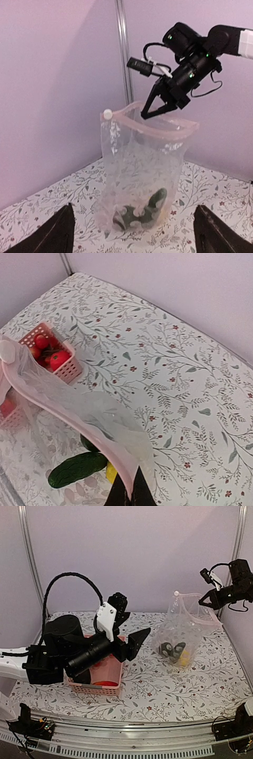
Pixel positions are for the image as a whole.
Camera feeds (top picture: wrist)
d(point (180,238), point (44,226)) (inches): 18
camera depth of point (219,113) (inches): 24
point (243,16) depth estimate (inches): 16
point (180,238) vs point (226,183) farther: point (226,183)
